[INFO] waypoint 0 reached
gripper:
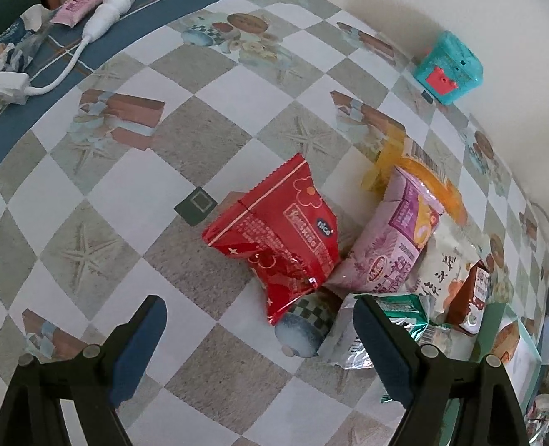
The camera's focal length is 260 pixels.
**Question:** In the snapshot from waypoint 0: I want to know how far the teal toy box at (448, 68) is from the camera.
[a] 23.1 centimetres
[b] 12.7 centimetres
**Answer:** [a]

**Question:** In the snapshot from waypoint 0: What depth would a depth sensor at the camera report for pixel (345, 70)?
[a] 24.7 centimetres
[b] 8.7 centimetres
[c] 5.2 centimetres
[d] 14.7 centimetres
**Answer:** [a]

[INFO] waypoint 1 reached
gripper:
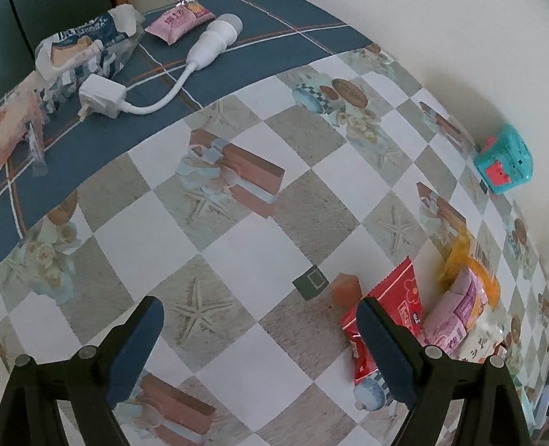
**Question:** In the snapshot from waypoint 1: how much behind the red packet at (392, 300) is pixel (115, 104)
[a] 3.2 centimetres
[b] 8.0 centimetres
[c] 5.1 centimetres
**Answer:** [a]

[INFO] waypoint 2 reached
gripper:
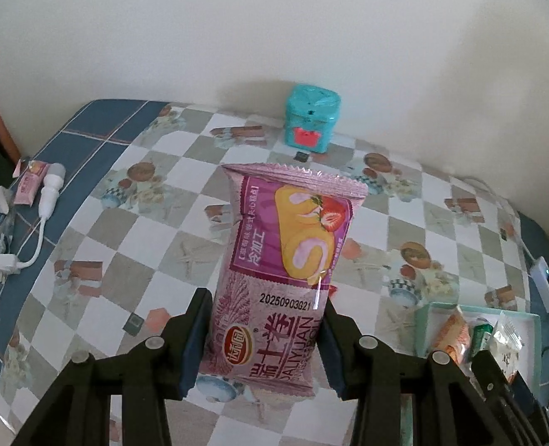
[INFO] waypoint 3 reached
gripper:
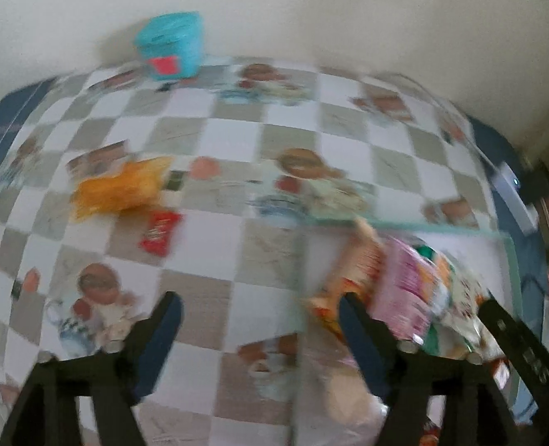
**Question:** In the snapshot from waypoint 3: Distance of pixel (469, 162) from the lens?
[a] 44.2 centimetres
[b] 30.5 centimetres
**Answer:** [b]

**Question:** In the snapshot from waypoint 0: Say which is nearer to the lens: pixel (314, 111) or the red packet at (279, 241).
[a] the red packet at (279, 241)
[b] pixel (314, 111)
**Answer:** [a]

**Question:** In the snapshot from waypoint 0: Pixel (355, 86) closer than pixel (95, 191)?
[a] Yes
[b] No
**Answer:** [b]

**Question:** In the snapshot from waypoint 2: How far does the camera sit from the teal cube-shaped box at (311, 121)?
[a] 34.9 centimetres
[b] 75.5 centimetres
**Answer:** [a]

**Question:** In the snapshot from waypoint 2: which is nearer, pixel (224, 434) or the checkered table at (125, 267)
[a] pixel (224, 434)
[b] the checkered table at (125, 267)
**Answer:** [a]

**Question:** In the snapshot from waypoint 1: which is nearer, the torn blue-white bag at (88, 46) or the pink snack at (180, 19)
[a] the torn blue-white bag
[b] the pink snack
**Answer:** [a]

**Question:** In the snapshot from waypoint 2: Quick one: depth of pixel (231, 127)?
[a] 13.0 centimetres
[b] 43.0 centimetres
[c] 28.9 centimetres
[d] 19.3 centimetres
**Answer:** [b]

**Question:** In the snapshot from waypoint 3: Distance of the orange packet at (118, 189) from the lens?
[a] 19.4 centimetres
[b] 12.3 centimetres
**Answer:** [a]

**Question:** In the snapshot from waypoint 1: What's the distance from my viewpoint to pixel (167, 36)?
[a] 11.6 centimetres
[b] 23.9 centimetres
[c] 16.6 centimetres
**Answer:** [b]

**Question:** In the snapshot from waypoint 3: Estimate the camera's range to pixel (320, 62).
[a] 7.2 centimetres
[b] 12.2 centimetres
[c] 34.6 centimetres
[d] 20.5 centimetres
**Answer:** [c]

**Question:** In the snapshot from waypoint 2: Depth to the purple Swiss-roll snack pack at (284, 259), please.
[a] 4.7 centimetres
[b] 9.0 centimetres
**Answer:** [b]

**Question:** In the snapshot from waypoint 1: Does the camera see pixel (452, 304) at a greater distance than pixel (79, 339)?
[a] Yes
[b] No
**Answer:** [a]

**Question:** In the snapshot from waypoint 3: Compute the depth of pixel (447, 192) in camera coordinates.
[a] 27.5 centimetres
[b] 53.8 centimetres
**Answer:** [a]

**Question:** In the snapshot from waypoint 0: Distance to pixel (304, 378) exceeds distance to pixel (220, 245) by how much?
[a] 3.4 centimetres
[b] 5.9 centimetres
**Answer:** [a]

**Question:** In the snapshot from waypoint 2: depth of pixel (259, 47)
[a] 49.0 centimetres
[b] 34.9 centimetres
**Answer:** [b]

